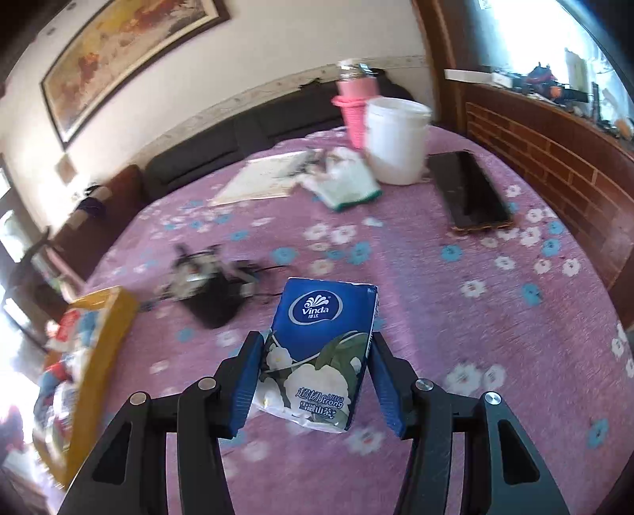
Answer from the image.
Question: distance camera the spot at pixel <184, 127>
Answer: Estimated at 1.337 meters.

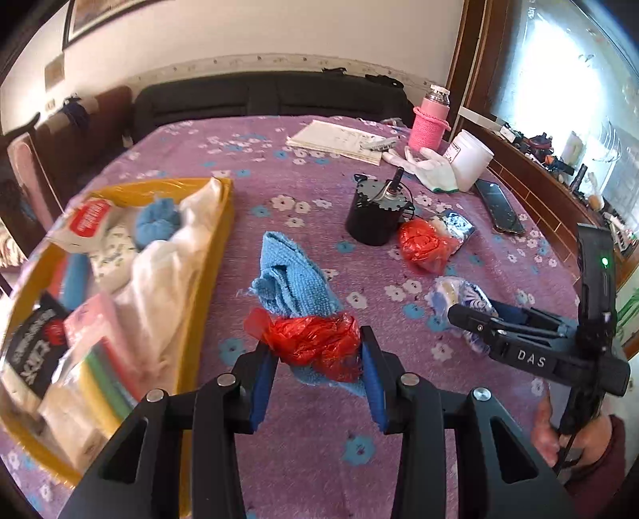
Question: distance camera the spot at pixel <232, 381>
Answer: Estimated at 0.075 meters.

